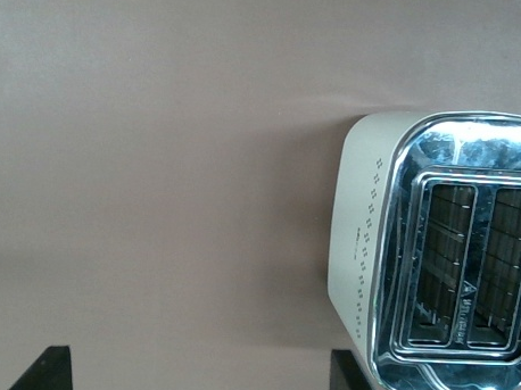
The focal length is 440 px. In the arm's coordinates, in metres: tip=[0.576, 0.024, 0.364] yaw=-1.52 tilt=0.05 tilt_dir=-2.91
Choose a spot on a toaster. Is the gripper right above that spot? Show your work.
Toaster: at (454, 201)
Going straight down, the gripper lands at: (218, 197)
Error right in the picture: about 0.196 m
Error up in the picture: about 0.021 m
Picture right, in the arm's axes = (cos(yaw), sin(yaw)) = (cos(-1.52), sin(-1.52)) = (0.051, -0.999)
Picture up, in the arm's axes = (-sin(yaw), cos(yaw)) = (0.999, 0.051)
Move = error right * picture right + error up * picture up = 0.196 * (0.051, -0.999) + 0.021 * (0.999, 0.051) = (0.031, -0.195) m
Goal = tip + move = (0.576, 0.024) + (0.031, -0.195) = (0.607, -0.171) m
Distance to move = sqrt(0.031^2 + (-0.195)^2) = 0.197 m
Lined up (within 0.02 m)? 0.197 >= 0.02, so no
